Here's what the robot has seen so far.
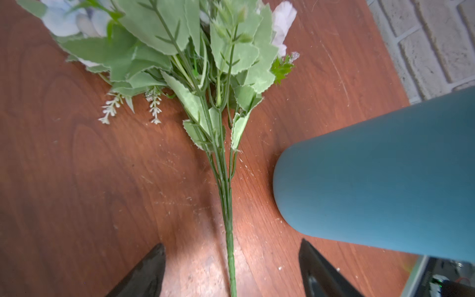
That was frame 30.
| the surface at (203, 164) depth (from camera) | 0.160 metres. |
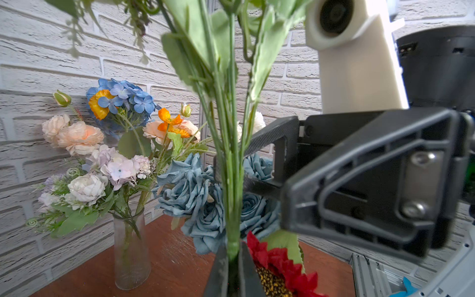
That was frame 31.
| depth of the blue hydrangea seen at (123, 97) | 0.383 metres. |
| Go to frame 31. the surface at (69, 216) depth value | 0.301 metres. |
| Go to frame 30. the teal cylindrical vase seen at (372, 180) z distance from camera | 0.099 metres. |
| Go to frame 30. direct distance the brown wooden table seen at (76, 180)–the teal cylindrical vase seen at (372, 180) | 0.196 metres. |
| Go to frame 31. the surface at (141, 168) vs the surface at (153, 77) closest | The surface at (141, 168). |
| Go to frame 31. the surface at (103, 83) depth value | 0.413 metres. |
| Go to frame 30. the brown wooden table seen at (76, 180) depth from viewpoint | 0.119 metres. |
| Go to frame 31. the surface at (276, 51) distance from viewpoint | 0.078 metres. |
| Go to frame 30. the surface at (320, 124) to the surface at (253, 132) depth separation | 0.054 metres. |
